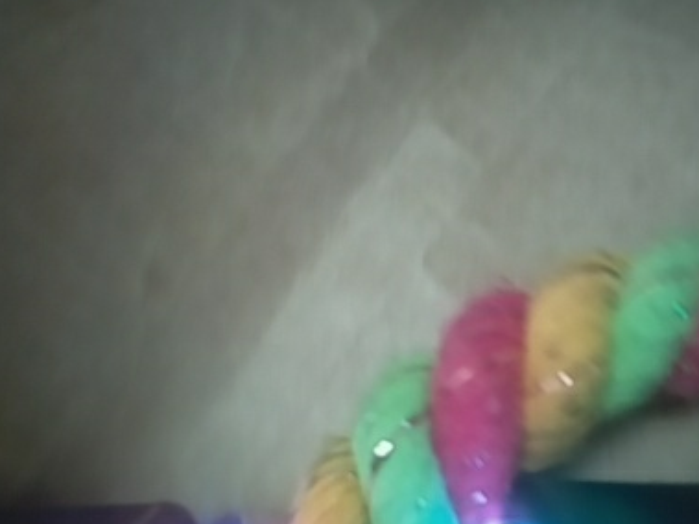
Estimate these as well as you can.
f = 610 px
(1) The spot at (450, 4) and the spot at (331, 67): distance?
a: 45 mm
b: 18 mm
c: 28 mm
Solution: b
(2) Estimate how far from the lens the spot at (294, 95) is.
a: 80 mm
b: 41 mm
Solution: a
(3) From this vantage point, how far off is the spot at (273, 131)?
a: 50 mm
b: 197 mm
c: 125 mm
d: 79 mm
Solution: d
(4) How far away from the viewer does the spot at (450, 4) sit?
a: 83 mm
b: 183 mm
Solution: a
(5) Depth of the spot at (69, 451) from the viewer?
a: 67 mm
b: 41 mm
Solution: a
